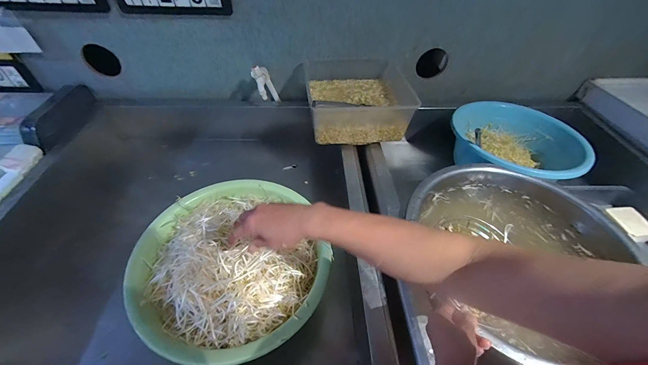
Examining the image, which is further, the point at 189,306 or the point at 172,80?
the point at 172,80

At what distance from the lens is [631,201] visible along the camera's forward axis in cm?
79.9

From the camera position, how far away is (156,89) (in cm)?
94.8

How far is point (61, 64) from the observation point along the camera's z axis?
2.746 feet

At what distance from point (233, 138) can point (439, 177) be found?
73.5cm

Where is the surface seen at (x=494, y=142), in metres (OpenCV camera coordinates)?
(0.575, -0.134, 0.931)

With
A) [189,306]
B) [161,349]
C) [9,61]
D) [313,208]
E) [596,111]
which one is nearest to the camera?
[313,208]

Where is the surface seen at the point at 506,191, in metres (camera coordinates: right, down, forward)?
(0.503, 0.024, 0.764)

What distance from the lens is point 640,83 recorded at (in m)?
0.97

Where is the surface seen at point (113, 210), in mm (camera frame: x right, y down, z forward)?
(-689, 93, 906)

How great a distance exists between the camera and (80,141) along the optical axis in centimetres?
85.9

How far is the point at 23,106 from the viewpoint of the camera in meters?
0.87

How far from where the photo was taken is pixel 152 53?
2.810ft

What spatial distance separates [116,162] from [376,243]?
1.02 metres

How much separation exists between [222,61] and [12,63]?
0.60 meters

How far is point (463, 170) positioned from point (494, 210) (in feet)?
0.42

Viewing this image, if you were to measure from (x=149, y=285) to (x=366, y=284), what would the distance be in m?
0.42

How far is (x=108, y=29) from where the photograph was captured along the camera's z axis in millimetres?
782

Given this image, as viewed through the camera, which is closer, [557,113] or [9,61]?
[9,61]

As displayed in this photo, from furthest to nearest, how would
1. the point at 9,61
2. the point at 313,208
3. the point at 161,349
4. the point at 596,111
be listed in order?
1. the point at 596,111
2. the point at 9,61
3. the point at 161,349
4. the point at 313,208

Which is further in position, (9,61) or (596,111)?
(596,111)

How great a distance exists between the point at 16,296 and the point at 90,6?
2.364 ft

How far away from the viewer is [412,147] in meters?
1.05
